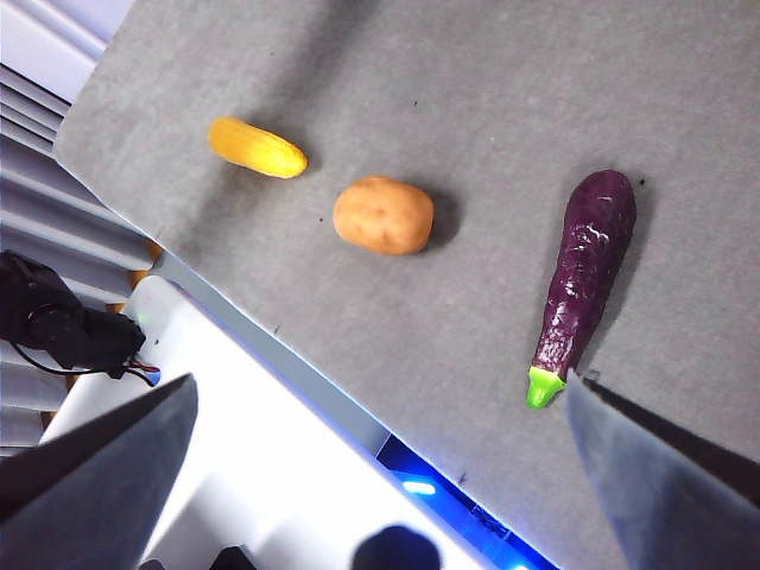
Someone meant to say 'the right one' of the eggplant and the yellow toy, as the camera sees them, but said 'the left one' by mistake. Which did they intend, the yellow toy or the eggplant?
The eggplant.
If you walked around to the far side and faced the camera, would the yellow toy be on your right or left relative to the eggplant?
Right.
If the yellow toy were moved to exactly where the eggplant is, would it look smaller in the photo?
No.
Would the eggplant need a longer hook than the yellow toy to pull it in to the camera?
No.
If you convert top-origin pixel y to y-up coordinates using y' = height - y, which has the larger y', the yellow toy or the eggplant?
The yellow toy.
